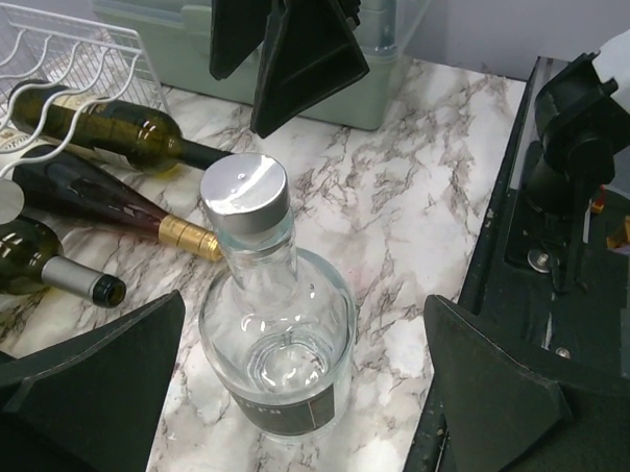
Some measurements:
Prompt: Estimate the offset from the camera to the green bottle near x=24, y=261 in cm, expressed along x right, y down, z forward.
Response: (-26.2, 0.7, 35.6)

